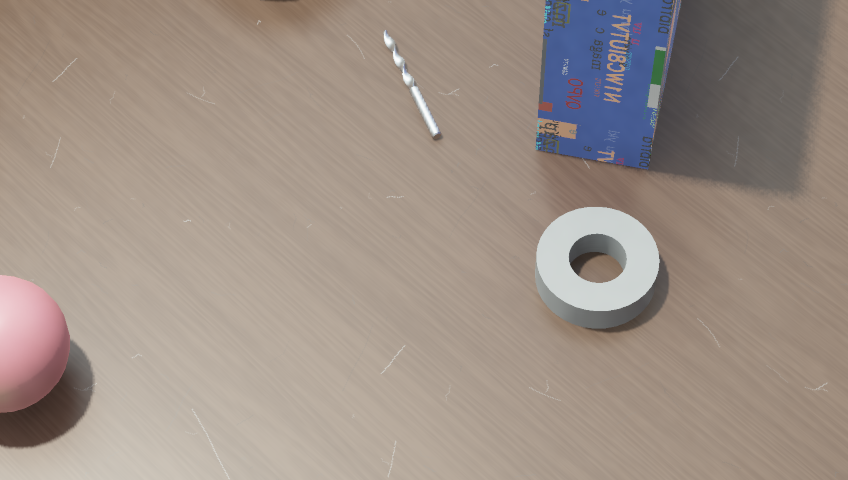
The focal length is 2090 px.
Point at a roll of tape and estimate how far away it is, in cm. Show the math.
Pixel: (591, 296)
Endpoints: (535, 268), (658, 268)
Span in pixels = 658 - 535 = 123 px
Physical span ≈ 6.8 cm
Depth = focal length · physical span / span in pixels = 2090 · 6.8 / 123 = 115.5 cm
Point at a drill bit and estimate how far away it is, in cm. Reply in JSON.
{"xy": [413, 88], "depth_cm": 123.1}
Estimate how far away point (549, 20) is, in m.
1.110
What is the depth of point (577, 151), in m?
1.205
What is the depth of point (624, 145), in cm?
119.0
